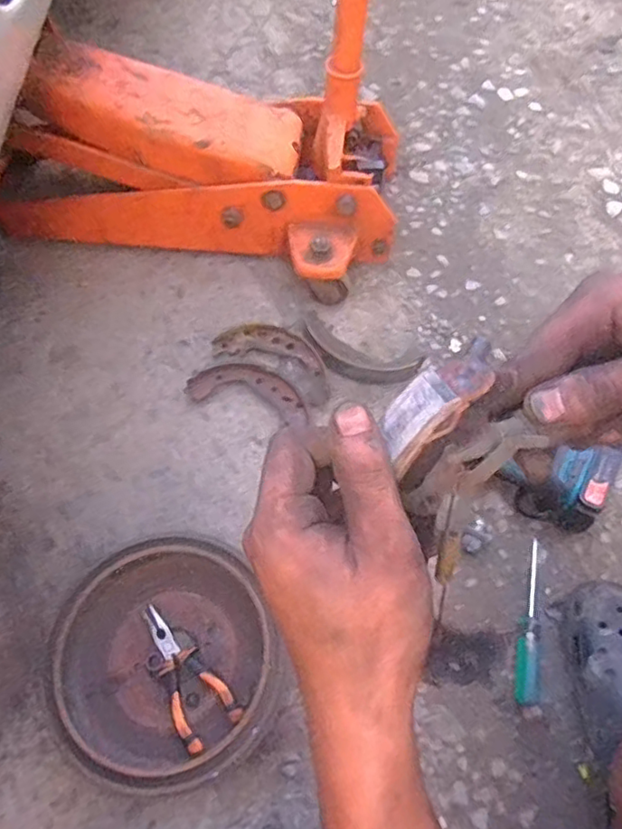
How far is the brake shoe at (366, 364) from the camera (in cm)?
79.9
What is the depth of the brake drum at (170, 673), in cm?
60.5
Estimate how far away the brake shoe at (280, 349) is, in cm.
79.6
